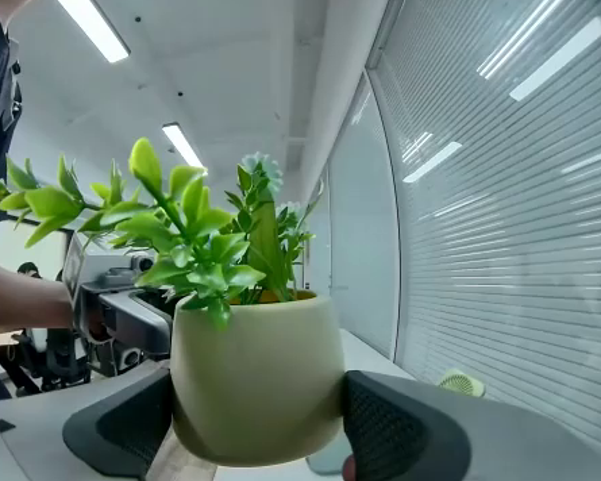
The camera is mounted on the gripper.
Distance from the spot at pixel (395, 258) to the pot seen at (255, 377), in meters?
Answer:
About 0.950 m apart.
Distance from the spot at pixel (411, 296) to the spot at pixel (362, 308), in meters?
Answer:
About 0.462 m apart.
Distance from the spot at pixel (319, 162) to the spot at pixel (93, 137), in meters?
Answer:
About 3.213 m apart.
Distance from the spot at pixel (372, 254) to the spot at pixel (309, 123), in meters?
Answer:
About 2.366 m apart.
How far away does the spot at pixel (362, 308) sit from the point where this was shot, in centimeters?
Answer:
Estimated at 120.5 cm.
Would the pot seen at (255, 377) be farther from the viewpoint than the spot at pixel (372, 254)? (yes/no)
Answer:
no
